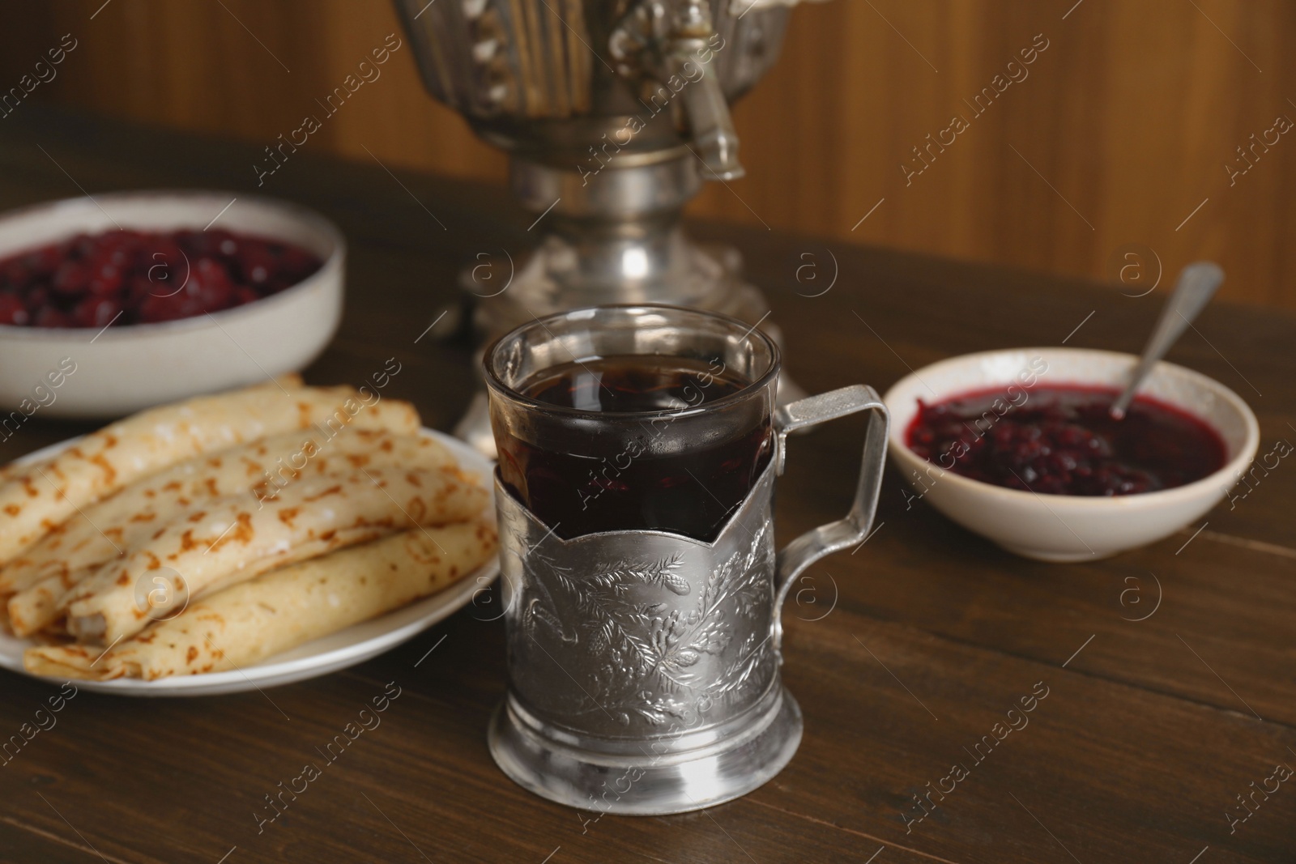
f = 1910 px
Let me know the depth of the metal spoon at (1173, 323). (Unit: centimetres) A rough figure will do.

Around 62 centimetres

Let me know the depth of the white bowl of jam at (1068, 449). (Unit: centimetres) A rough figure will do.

Around 56 centimetres

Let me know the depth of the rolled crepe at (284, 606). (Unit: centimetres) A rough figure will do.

Around 51 centimetres

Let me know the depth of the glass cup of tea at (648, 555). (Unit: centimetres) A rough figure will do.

Around 46 centimetres

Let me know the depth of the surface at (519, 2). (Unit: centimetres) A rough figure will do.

Around 58 centimetres

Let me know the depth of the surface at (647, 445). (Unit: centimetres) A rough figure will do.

Around 45 centimetres

